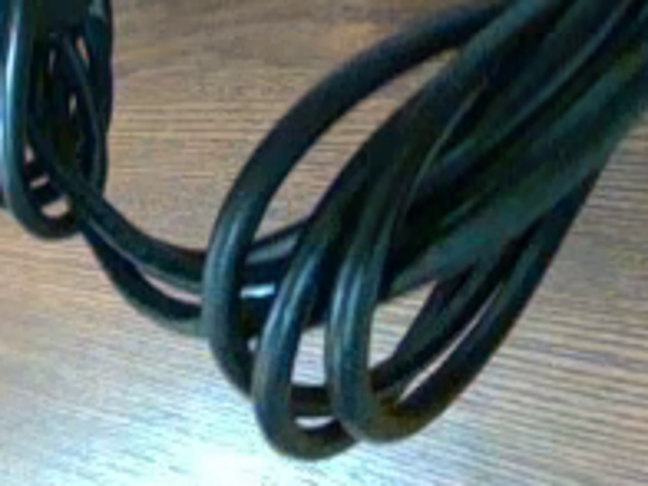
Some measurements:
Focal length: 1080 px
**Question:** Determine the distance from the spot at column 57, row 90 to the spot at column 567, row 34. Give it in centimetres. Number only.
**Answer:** 10.9

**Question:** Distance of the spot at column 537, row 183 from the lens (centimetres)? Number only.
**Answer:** 15.6

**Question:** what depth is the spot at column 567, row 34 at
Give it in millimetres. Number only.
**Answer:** 156

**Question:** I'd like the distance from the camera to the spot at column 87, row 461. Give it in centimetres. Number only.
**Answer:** 35.6

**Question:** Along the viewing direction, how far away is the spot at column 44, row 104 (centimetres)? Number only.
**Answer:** 21.2

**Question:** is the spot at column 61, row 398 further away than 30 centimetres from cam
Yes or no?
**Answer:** yes

